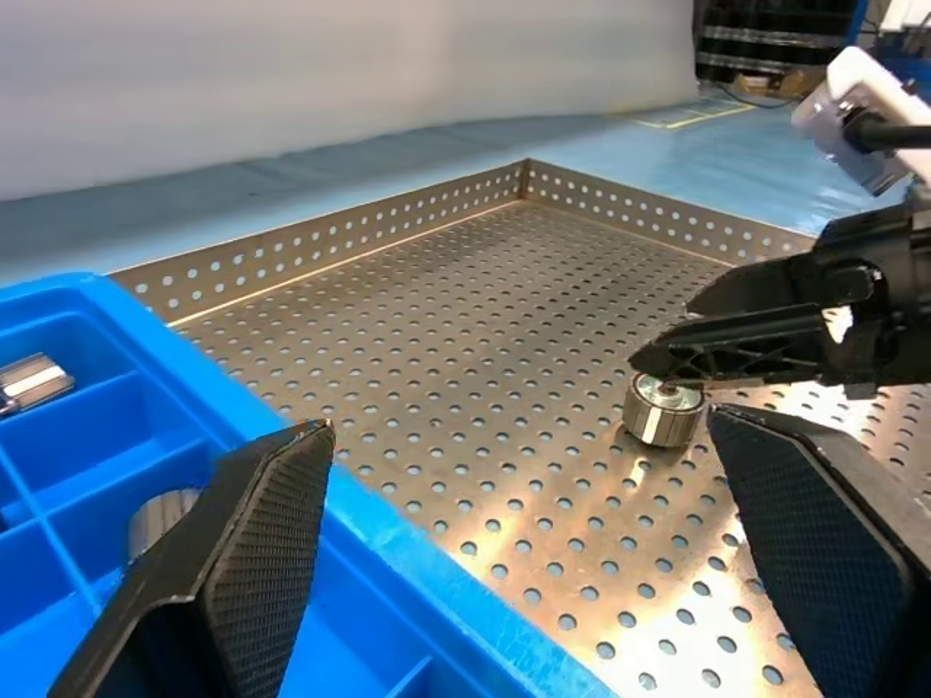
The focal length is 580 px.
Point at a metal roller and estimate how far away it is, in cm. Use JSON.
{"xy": [661, 413], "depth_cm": 25.5}
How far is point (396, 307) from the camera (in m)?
0.367
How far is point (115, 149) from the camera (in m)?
0.514
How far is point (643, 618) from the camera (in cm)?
19.8
